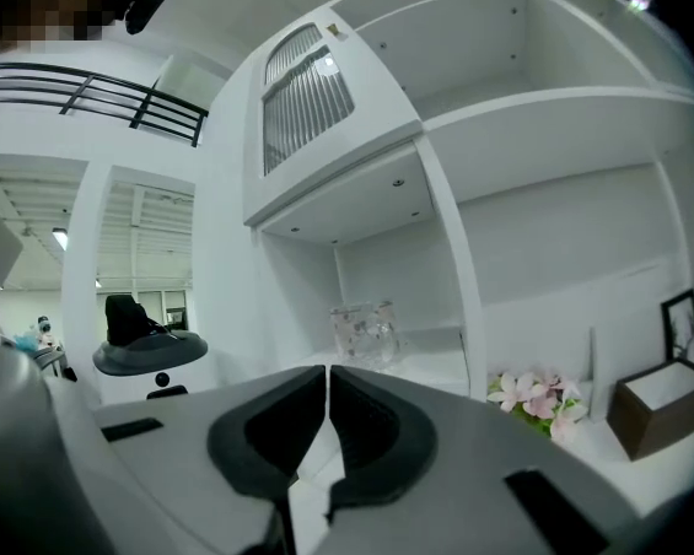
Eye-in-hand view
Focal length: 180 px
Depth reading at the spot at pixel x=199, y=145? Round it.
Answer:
1.49 metres
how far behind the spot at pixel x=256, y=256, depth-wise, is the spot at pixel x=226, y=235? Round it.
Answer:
0.59 metres
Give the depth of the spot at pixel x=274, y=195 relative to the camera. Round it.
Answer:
0.25 metres
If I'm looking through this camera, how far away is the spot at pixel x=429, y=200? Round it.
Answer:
0.28 metres
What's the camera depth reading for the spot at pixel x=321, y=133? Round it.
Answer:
0.21 metres
